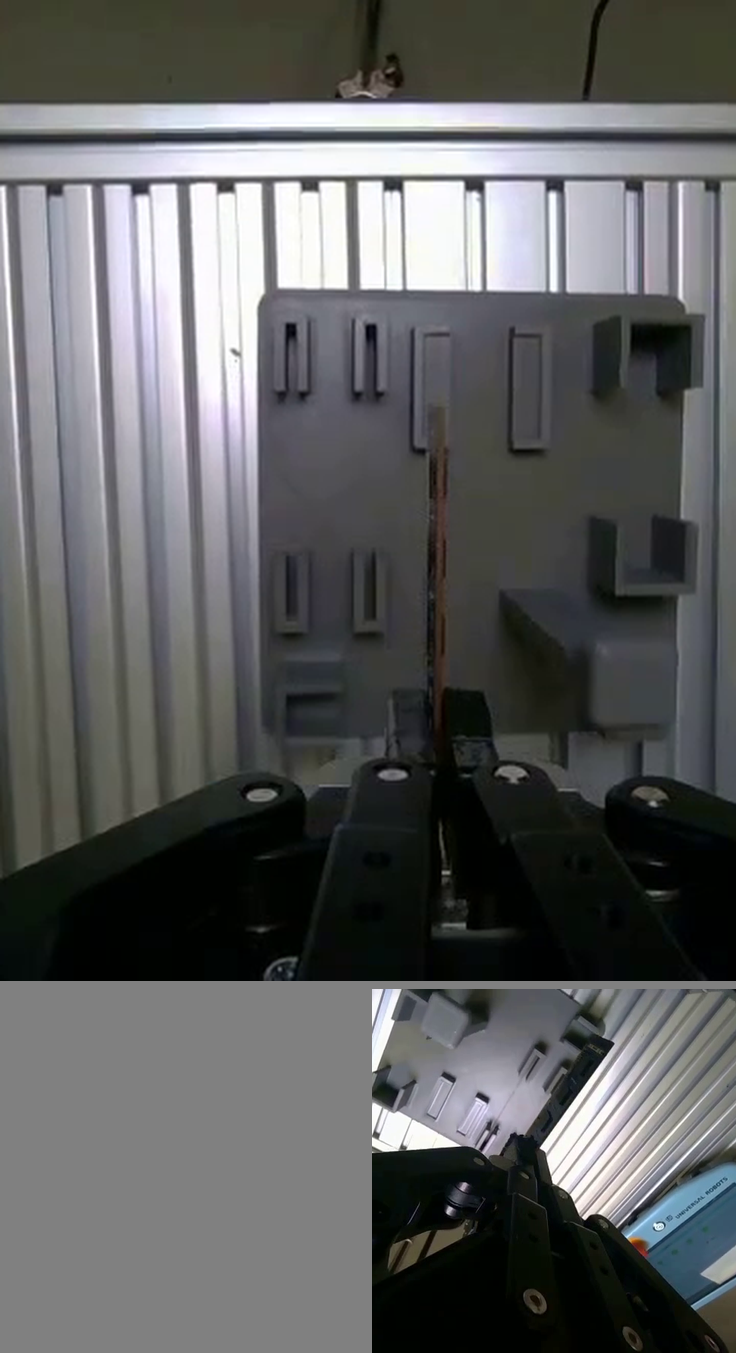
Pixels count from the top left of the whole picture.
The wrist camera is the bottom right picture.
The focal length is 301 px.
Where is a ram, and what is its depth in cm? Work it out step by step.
Location: (568, 1084)
Edges: (532, 1136), (604, 1038)
Apparent size = √((604 - 532)² + (1136 - 1038)²) = 122 px
True size ≈ 5.9 cm
Depth = focal length · true size / apparent size = 301 · 5.9 / 122 = 14.6 cm
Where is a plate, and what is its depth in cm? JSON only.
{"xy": [493, 1056], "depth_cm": 34.8}
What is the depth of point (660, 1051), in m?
0.343
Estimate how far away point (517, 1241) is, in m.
0.077
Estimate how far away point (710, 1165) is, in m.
0.389
